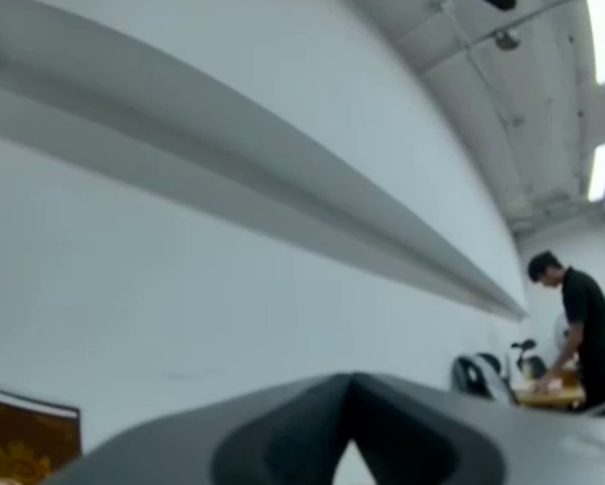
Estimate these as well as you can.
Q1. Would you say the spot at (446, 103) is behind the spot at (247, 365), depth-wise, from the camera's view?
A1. Yes.

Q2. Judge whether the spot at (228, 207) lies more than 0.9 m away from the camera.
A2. No.

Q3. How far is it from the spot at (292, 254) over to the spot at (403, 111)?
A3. 0.833 m.

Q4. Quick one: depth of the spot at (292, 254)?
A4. 0.544 m.

